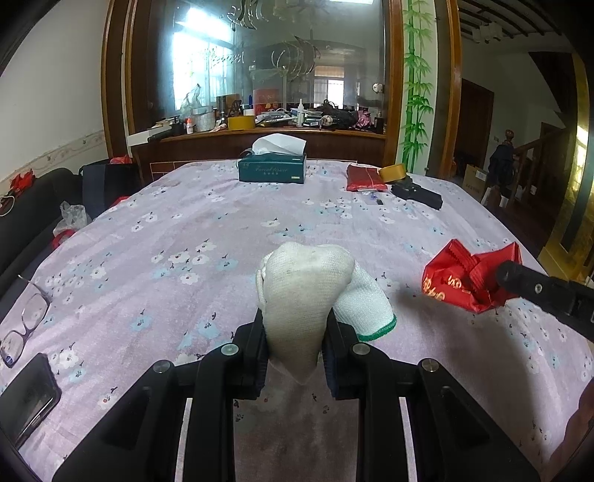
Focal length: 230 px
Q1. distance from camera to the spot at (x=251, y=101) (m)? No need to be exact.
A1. 0.82 m, roughly.

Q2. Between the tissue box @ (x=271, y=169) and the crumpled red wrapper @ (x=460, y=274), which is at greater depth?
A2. I think the tissue box.

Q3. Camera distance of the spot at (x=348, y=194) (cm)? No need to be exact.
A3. I'd say 44 cm.

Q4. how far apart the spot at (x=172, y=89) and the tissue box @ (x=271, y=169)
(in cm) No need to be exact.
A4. Close to 102 cm.

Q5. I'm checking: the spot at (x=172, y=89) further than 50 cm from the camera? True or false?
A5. true

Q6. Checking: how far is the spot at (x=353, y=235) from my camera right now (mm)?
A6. 310 mm, roughly.

